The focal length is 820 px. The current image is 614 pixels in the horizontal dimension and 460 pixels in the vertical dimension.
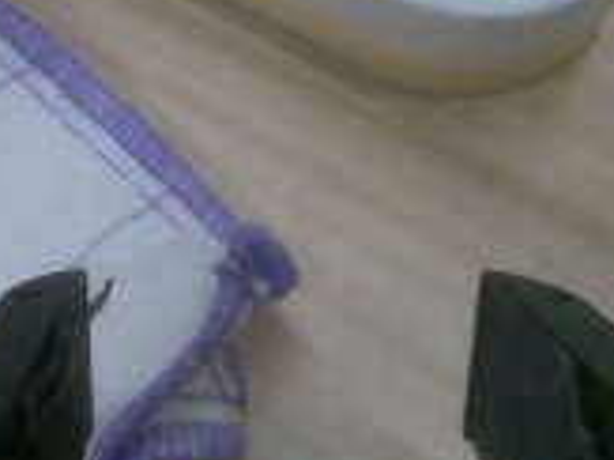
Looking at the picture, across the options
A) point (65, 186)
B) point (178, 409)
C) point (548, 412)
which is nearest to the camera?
point (548, 412)

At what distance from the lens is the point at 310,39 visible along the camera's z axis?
0.181 m

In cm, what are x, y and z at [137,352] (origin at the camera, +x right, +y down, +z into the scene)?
(-2.9, 2.1, 13.9)

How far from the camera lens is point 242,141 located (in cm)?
17.3

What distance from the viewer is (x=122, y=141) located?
167 mm

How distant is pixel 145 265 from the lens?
15.3 cm

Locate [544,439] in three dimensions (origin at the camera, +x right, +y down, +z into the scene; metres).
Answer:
(0.024, 0.022, 0.088)

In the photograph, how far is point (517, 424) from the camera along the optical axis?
93 mm

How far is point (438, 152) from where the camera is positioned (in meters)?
0.172

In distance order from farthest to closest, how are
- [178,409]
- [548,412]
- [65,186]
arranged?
1. [65,186]
2. [178,409]
3. [548,412]

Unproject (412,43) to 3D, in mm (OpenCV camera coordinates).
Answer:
(20, -36, 165)

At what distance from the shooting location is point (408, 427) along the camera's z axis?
0.149 meters

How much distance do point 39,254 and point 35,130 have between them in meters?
0.029

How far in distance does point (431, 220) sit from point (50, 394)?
0.341ft

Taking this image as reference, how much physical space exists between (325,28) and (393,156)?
0.100 feet

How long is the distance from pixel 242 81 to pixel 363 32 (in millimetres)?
28

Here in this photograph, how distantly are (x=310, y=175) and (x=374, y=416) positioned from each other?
51mm

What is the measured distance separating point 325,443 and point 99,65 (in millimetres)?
96

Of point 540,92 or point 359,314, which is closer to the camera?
point 359,314

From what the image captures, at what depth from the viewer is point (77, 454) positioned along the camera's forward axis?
84mm

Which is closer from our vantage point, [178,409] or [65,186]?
[178,409]

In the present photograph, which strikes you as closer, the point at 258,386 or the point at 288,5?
the point at 258,386

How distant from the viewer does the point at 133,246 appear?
0.514 ft
